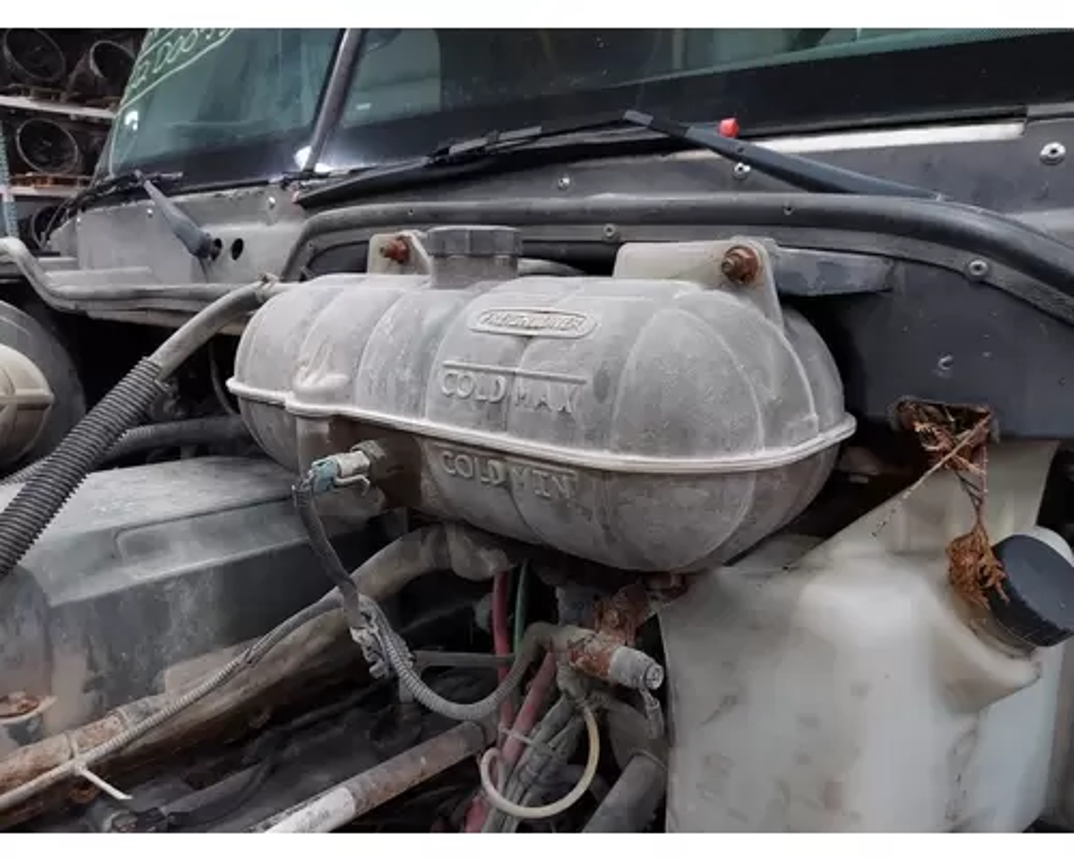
- What is the distance between the camera and the windshield wiper blade near (671,129)?
- Maybe 1.61 m.
- Say the depth of the wire connector near (340,473).
- Roughly 1.39 m.
- Planning a pinch grasp on the wire connector near (340,473): how wide is it?
- About 0.03 m.
- In the real world, how long is the windshield wiper blade near (671,129)?
- Best guess, 0.63 m.
- Can u tell how long the tank cap near (473,241) is
- I make the tank cap near (473,241) about 0.09 m.
